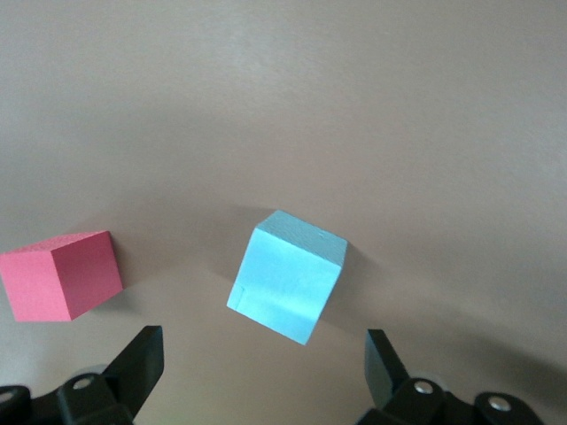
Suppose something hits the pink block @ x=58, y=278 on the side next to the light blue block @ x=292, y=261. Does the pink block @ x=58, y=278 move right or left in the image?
Left

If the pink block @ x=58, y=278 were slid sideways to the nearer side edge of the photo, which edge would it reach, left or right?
Left

